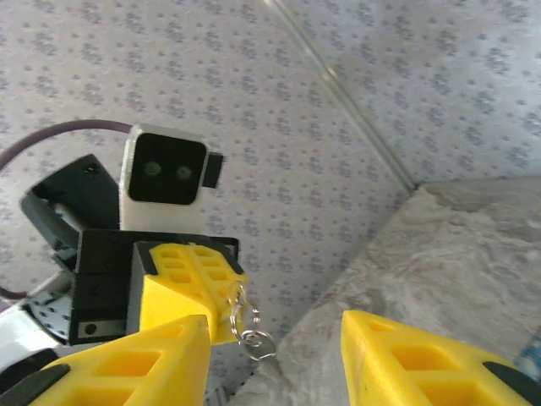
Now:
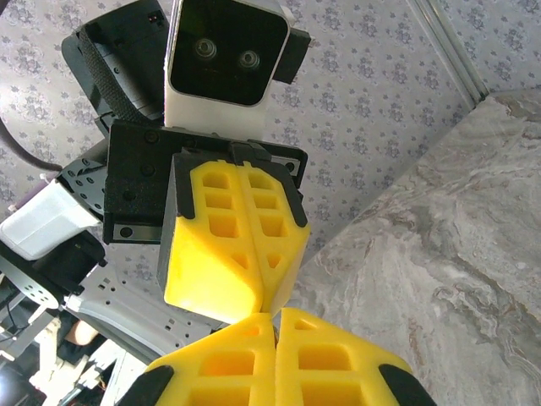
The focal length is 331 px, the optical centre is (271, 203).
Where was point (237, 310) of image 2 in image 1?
moved
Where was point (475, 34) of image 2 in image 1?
[401, 138]
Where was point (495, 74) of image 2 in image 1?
[422, 169]
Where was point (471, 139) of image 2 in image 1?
[410, 225]
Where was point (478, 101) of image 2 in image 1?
[412, 190]
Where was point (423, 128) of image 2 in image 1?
[370, 215]
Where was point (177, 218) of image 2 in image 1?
moved
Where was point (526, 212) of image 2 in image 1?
[460, 292]
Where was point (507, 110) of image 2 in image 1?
[436, 199]
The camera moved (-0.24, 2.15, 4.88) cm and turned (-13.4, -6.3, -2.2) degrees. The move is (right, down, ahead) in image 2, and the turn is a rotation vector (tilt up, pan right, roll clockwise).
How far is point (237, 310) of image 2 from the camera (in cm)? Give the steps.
Match in image 1: it moved, so can't triangulate
Depth by eye ≈ 10.4 cm
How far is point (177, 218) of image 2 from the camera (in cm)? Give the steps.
Match in image 1: it moved, so can't triangulate
Depth by eye ≈ 10.8 cm
